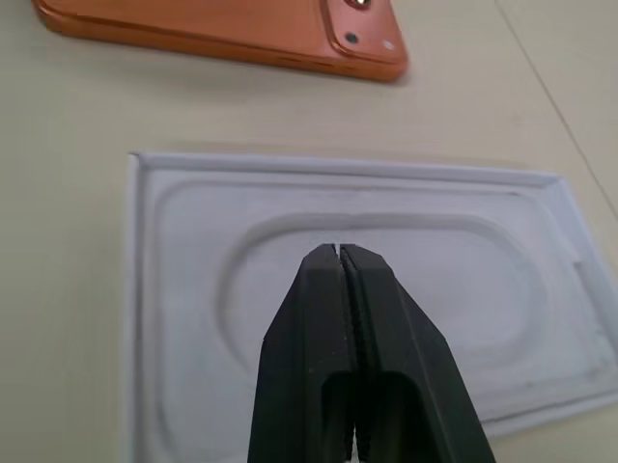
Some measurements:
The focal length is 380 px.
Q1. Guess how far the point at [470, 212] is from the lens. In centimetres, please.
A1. around 17.9 centimetres

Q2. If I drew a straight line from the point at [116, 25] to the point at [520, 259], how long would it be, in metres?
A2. around 0.213 metres

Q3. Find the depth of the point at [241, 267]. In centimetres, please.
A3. around 12.9 centimetres

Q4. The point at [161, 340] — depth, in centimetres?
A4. around 11.1 centimetres

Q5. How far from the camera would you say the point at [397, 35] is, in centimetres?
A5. around 22.5 centimetres

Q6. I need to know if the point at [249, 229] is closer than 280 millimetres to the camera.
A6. yep

